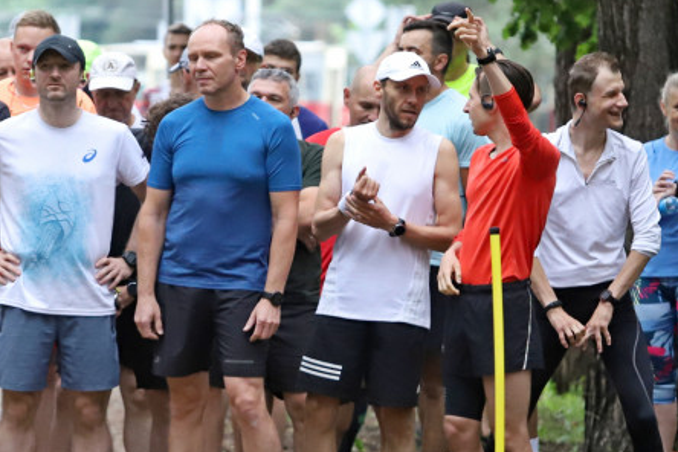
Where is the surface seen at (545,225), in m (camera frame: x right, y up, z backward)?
(0.91, 0.00, -16.57)

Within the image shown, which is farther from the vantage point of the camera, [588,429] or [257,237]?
[588,429]

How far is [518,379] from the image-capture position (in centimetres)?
1609

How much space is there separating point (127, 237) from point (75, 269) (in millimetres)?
957

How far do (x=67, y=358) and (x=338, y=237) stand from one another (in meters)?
1.37

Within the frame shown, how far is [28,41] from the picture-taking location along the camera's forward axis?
20040 mm

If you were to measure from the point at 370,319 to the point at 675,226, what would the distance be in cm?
390

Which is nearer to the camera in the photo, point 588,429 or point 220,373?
point 220,373

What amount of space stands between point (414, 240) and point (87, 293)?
158 cm

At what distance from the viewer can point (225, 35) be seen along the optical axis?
16739 mm

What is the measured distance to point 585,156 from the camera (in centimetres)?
1666

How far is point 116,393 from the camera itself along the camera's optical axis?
114 ft

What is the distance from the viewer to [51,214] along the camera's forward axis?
17.0 m

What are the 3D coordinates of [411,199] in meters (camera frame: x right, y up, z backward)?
(0.32, 0.12, -16.63)

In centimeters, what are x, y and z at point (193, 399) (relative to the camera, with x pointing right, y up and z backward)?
(-66, -79, -1714)

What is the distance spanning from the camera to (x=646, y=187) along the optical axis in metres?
16.7

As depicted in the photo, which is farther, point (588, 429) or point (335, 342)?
point (588, 429)

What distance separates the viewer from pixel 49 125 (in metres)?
17.2

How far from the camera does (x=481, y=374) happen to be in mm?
15959

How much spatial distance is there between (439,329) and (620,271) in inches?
65.0

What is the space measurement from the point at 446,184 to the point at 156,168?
1.42 metres
